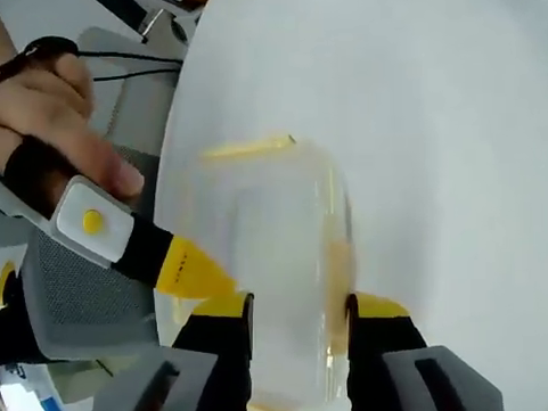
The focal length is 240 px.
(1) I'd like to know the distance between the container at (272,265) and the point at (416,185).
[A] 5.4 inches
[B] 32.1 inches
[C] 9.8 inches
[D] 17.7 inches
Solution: A
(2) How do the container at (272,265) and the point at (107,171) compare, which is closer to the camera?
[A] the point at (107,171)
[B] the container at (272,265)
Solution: A
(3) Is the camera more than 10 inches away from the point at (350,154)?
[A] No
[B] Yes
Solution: A
